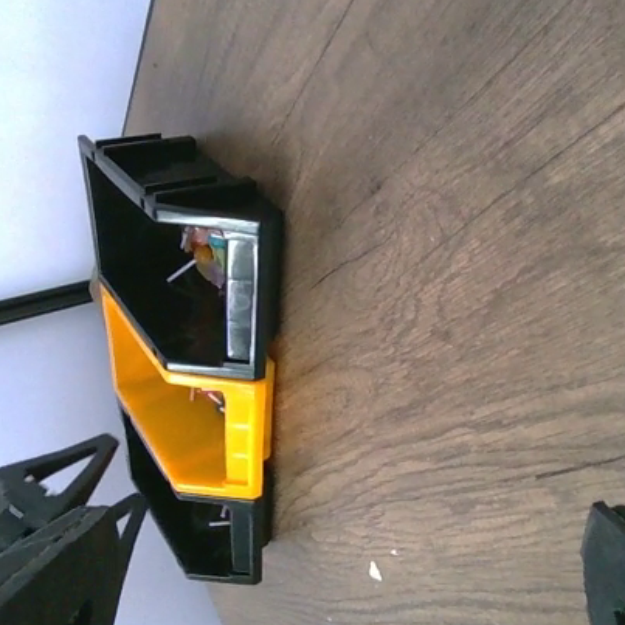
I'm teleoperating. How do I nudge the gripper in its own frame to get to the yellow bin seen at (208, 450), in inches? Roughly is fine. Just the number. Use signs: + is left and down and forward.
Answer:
+5, +9, +13
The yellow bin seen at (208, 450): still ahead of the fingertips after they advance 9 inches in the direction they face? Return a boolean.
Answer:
True
